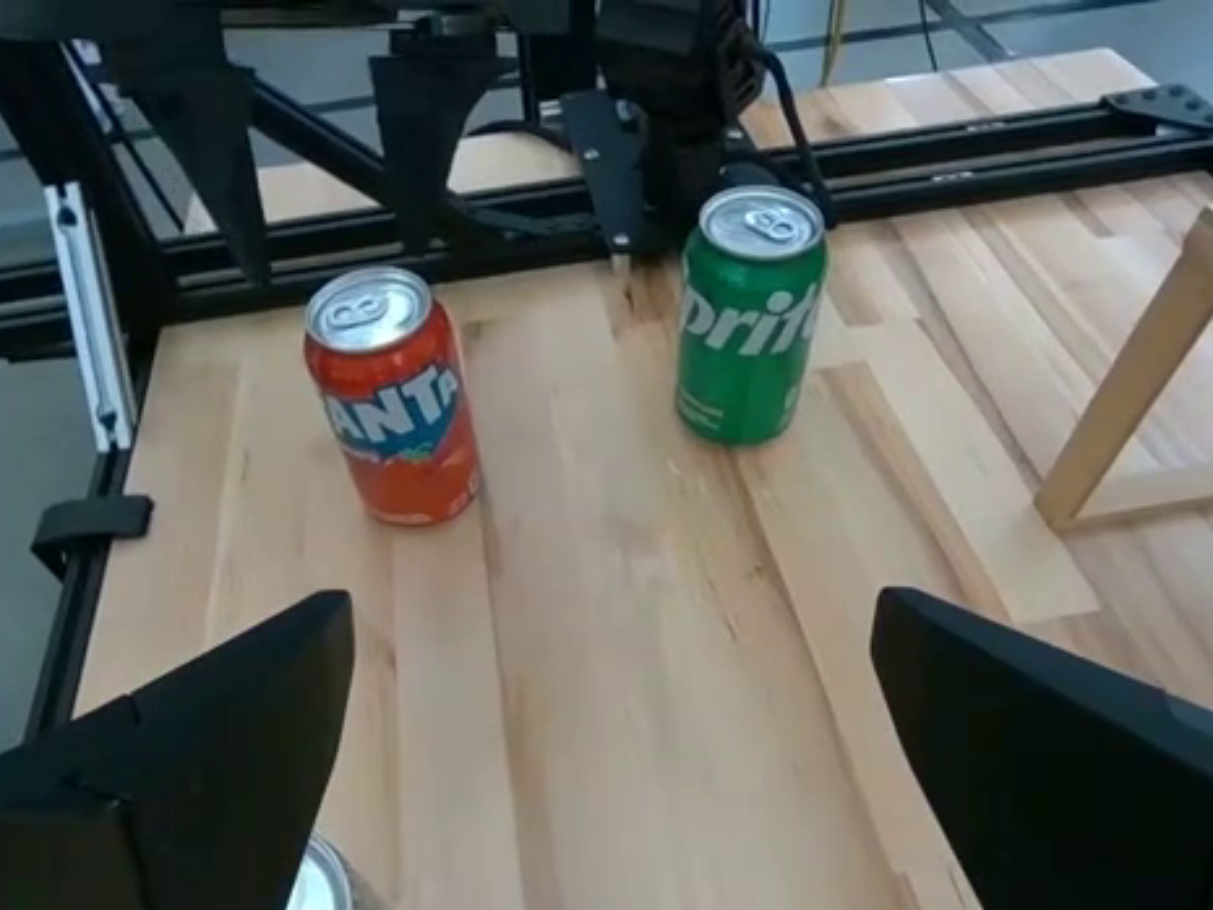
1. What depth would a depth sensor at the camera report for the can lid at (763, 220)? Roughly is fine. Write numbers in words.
Three hundred seventy-six millimetres
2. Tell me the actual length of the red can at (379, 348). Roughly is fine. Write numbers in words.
One hundred twenty-eight millimetres
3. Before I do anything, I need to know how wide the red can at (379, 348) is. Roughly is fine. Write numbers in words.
Sixty-four millimetres
